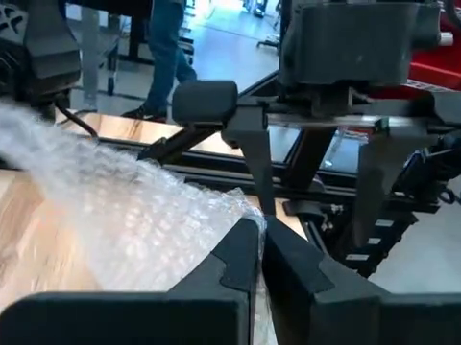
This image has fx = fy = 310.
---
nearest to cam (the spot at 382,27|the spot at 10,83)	the spot at 382,27
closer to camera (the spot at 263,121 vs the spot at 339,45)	the spot at 339,45
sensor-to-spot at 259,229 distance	3.6 inches
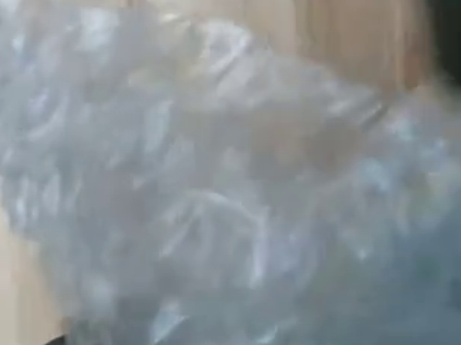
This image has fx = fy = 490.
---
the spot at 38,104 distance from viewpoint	6.3 inches
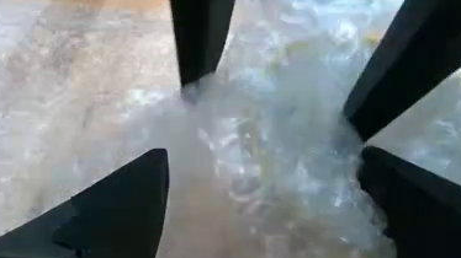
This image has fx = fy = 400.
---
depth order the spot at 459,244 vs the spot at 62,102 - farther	the spot at 62,102
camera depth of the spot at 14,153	8.0 inches
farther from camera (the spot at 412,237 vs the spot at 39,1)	the spot at 39,1
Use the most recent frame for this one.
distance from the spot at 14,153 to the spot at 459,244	7.9 inches
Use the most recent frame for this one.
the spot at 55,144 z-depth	8.3 inches
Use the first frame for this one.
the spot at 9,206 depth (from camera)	13.7 inches
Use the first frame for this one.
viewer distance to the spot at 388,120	7.8 inches
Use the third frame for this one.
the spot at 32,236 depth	2.4 inches
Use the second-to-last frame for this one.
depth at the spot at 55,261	6.2 inches
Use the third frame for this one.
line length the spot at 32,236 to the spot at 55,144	6.4 inches
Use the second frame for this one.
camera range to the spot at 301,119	6.6 inches
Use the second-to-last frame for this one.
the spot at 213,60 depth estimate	6.7 inches
